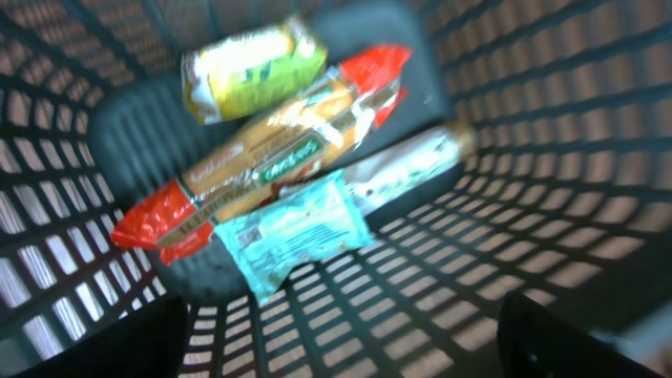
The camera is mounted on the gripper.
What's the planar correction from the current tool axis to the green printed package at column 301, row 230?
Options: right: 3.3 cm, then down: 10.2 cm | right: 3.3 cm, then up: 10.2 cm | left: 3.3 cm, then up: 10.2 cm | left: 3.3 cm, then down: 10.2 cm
left: 3.3 cm, then down: 10.2 cm
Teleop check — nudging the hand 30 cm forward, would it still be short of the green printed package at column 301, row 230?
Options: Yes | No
No
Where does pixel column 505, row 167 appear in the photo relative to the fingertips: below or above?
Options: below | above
above
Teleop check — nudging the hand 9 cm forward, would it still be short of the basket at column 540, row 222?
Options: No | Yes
Yes
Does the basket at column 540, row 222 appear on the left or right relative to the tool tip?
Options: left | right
right
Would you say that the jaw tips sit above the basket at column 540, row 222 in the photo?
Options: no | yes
no
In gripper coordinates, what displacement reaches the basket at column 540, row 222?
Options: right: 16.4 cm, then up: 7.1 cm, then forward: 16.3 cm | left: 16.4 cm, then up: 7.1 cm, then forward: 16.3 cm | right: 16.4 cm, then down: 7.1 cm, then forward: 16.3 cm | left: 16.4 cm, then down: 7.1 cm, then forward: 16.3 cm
right: 16.4 cm, then down: 7.1 cm, then forward: 16.3 cm
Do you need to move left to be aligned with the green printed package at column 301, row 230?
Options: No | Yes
Yes
